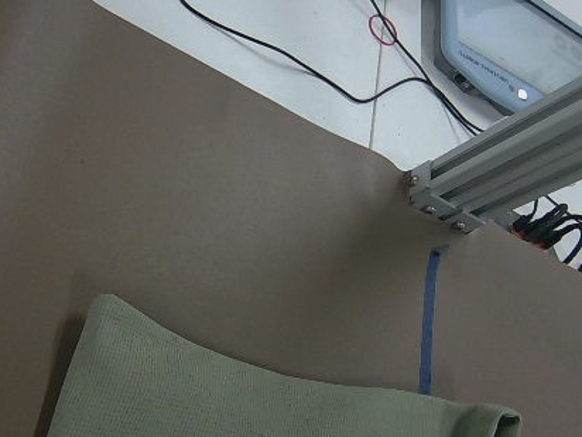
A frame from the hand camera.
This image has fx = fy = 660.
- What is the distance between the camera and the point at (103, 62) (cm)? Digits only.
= 41.6
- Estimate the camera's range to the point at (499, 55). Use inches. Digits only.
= 33.4
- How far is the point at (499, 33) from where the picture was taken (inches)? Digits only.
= 34.3
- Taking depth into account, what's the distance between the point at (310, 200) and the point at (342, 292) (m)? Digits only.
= 0.070
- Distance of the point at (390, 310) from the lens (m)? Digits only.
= 0.481
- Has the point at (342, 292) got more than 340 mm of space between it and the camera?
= Yes.
